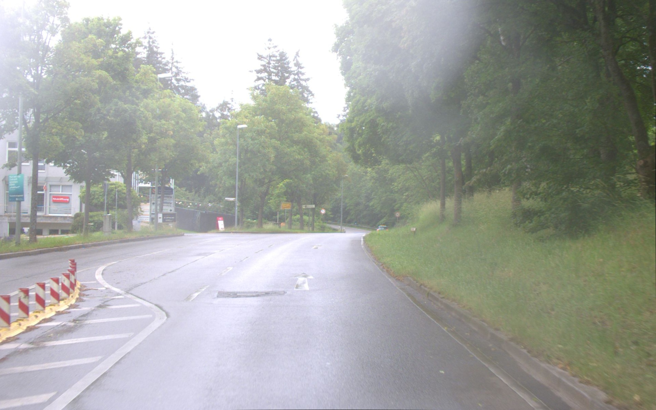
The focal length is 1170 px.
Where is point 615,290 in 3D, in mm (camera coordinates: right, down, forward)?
(3359, 1036, 13571)

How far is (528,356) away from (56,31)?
30.2 m

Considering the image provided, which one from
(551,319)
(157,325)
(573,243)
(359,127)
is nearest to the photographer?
(551,319)

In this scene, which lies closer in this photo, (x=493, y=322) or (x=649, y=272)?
(x=493, y=322)

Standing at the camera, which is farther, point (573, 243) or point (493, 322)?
point (573, 243)

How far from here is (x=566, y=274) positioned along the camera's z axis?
16550 mm

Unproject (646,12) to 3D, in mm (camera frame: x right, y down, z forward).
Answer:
(7381, -4301, 26909)

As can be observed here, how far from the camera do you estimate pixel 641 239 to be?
59.0 ft

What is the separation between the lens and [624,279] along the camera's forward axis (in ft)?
49.1

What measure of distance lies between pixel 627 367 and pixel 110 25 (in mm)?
41762

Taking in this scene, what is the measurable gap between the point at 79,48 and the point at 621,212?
24.0 metres

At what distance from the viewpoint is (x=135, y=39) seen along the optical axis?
4816cm

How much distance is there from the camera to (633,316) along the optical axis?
37.3ft

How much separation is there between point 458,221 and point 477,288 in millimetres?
26455

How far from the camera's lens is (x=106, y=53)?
41.2m

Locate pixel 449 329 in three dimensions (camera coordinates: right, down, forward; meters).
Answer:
(1.48, 1.52, 13.93)

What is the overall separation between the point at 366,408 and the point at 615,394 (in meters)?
1.77

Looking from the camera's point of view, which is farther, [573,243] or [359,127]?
[359,127]

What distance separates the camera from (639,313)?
11.8 metres

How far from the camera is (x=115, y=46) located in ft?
136

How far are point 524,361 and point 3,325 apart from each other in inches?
213

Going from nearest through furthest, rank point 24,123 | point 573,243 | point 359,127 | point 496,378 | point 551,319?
point 496,378
point 551,319
point 573,243
point 24,123
point 359,127

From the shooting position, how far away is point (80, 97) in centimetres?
3922
